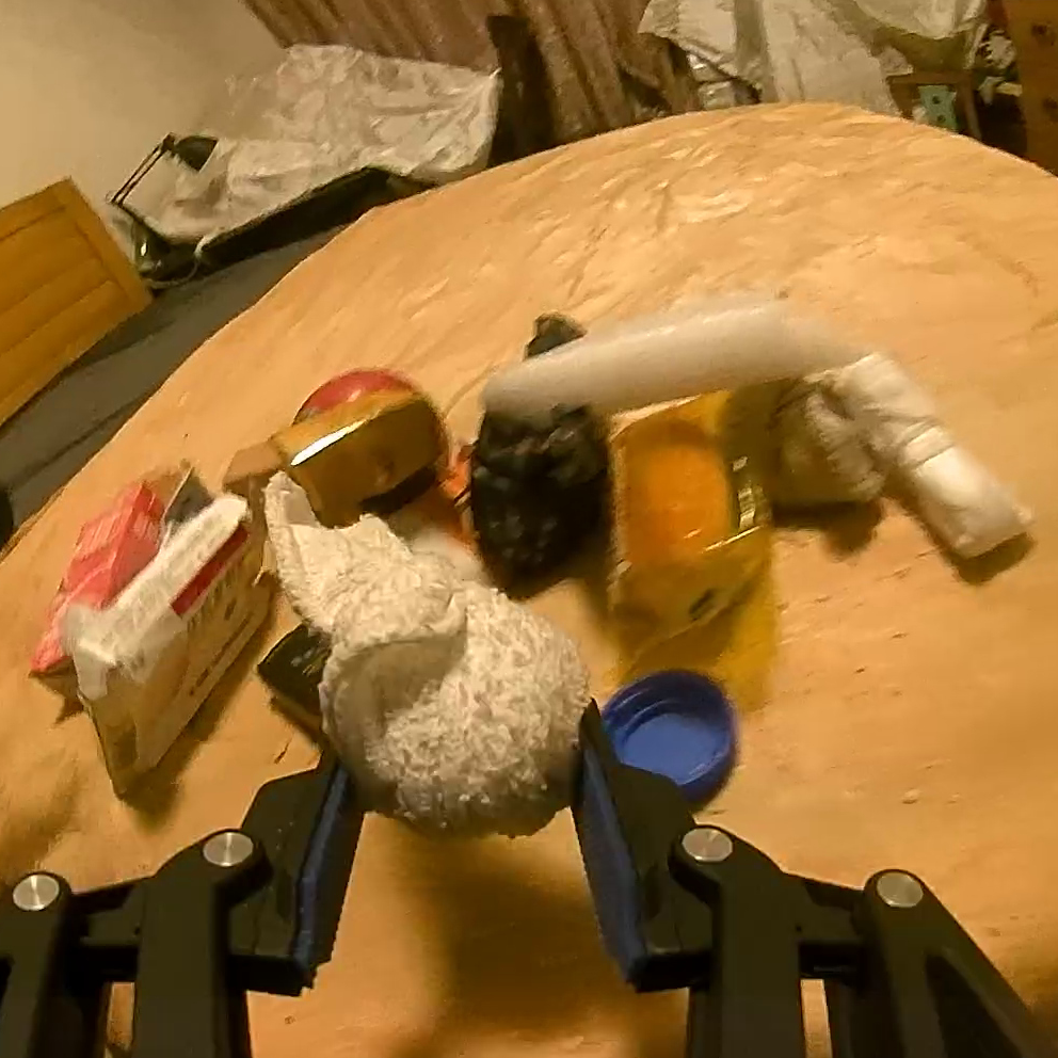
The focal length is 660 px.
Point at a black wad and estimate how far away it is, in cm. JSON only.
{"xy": [540, 482], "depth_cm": 23.1}
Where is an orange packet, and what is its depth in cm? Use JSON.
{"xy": [689, 514], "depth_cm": 19.0}
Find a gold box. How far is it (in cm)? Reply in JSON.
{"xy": [358, 461], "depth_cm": 23.9}
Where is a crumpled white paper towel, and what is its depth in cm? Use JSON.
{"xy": [454, 706], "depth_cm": 10.6}
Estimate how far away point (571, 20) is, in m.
1.74
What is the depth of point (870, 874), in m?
0.12
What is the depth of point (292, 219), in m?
1.62
